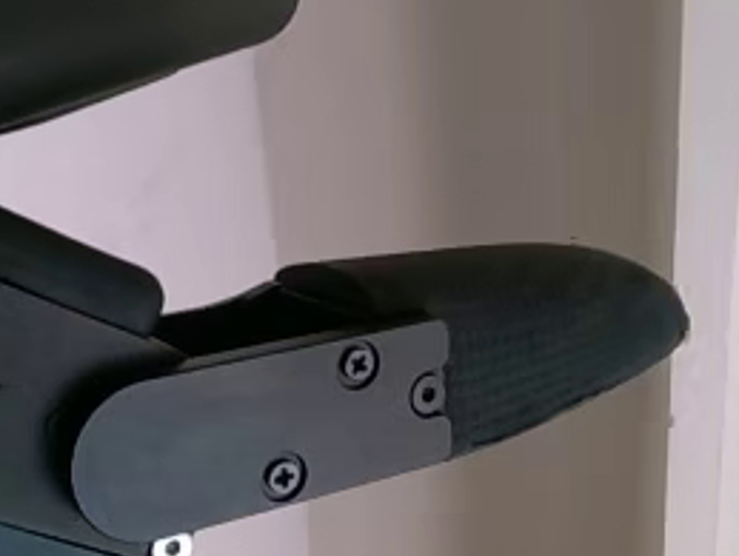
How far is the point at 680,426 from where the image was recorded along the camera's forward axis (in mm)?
369

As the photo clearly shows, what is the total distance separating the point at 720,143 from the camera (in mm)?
333

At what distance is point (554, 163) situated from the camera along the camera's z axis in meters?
0.382

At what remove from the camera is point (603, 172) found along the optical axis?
1.237 feet

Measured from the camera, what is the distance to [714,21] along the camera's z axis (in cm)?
31.8
